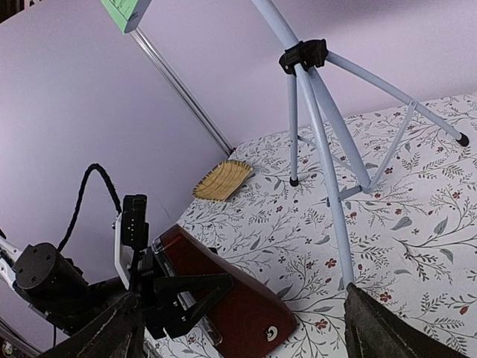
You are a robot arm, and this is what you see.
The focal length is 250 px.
Is the stand at (299, 61) close enough for the gripper's fingertips, given they can travel 0.55 m at most?
A. Yes B. No
A
Does the stand at (299, 61) need to move down or up in the image so that it reaches the tripod leg at (292, 136)?
A. up B. down
B
Destination is the stand at (299, 61). Moving the tripod leg at (292, 136) there: closer to the camera or farther from the camera?
A. closer B. farther
A
Which side should the gripper move toward to increase its distance from the tripod leg at (292, 136)?
A. left B. right
A
